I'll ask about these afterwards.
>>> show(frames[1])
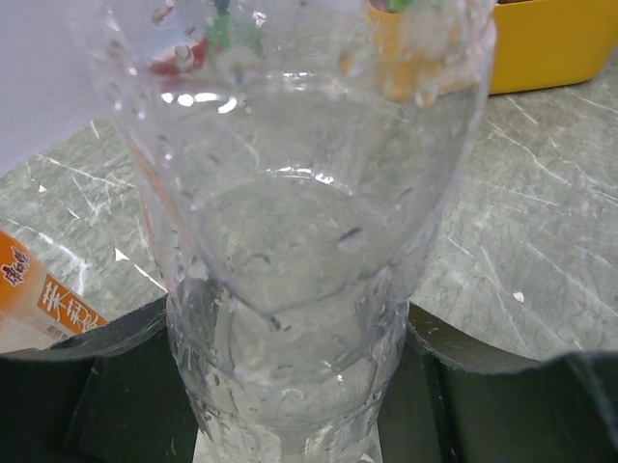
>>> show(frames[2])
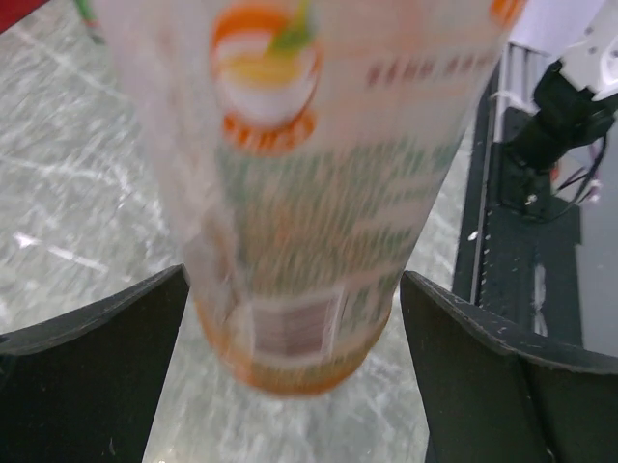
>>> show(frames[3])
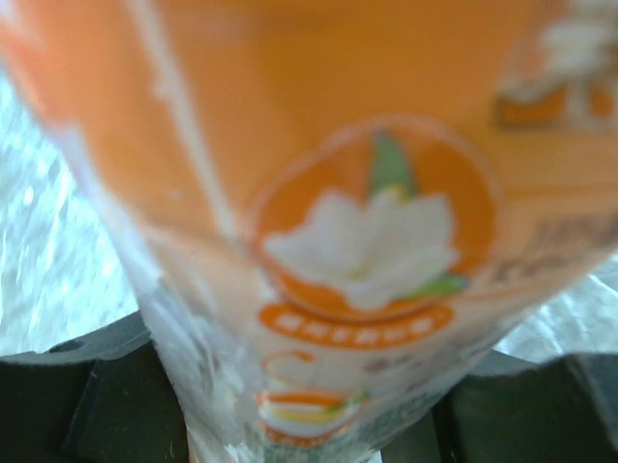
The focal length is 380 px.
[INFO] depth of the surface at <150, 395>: 8.0 centimeters
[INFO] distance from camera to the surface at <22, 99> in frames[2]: 44.5 centimeters
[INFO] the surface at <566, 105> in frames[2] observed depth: 41.7 centimeters
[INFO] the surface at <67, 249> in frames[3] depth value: 29.4 centimeters
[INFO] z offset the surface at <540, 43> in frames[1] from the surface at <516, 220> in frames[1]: 6.2 centimeters
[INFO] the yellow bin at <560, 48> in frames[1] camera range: 42.7 centimeters
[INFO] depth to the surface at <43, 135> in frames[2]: 42.4 centimeters
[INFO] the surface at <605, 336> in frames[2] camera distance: 40.8 centimeters
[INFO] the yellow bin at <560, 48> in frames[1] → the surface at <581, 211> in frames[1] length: 20.7 centimeters
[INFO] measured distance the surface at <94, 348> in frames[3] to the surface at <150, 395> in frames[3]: 1.6 centimeters
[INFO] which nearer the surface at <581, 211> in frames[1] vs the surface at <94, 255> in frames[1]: The surface at <581, 211> in frames[1]
